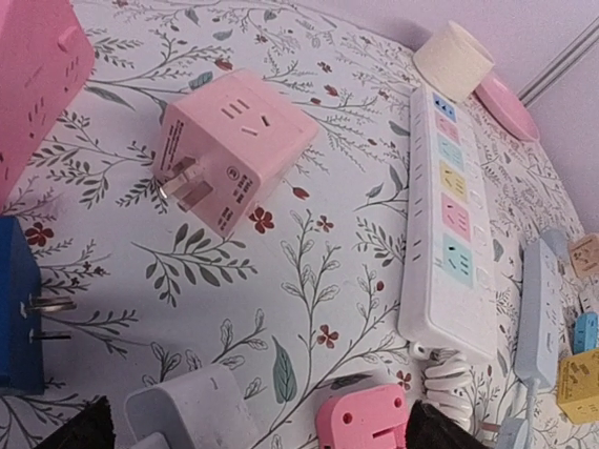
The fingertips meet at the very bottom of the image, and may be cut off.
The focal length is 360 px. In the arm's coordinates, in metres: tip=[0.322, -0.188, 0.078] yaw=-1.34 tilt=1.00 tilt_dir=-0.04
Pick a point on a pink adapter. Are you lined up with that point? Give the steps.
Pink adapter: at (18, 57)
Spot straight below the gripper: (202, 426)
Gap right in the picture ≈ -0.113 m
Gap up in the picture ≈ 0.127 m
Picture right, in the arm's axes = (cos(yaw), sin(yaw)) = (cos(-1.34), sin(-1.34)) = (0.229, -0.973)
Picture up, in the arm's axes = (-sin(yaw), cos(yaw)) = (0.973, 0.229)
Move = gap right · picture right + gap up · picture up = -0.113 · (0.229, -0.973) + 0.127 · (0.973, 0.229) = (0.098, 0.139) m
New position = tip + move = (0.322, -0.188) + (0.098, 0.139) = (0.420, -0.049) m
Distance to move = √(0.098² + 0.139²) = 0.170 m
Lined up (within 0.02 m)? 0.170 ≥ 0.02, so no
